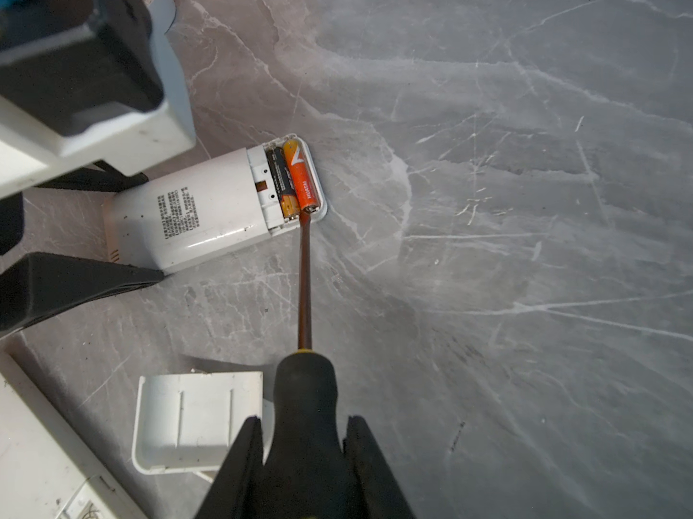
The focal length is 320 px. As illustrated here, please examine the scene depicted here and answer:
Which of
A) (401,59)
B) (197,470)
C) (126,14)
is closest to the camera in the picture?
(126,14)

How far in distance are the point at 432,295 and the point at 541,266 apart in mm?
55

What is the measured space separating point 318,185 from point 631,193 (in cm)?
16.4

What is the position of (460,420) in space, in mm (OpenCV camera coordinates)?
(49, 67, 153)

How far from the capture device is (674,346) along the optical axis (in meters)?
0.162

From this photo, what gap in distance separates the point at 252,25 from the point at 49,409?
0.951 feet

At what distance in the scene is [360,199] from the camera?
19.5cm

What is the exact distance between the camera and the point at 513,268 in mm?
177

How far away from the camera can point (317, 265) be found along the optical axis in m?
0.181

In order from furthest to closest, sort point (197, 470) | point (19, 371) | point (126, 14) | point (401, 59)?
point (401, 59)
point (19, 371)
point (197, 470)
point (126, 14)

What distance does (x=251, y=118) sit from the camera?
22.2 centimetres

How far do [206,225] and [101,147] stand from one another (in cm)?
9.6

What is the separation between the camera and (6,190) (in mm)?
74

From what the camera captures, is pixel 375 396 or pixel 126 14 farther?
pixel 375 396

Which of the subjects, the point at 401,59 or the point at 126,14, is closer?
the point at 126,14

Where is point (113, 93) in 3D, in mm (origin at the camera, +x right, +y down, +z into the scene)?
(-53, -36, 67)

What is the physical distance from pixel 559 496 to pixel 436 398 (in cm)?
5.3

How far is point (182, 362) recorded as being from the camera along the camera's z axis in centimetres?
16.5

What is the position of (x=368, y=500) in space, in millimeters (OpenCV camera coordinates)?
(4, 45, 66)

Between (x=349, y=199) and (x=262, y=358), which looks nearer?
(x=262, y=358)

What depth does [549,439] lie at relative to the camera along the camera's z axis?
150mm

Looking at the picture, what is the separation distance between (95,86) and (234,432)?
14.3 centimetres

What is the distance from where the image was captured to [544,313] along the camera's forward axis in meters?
0.169
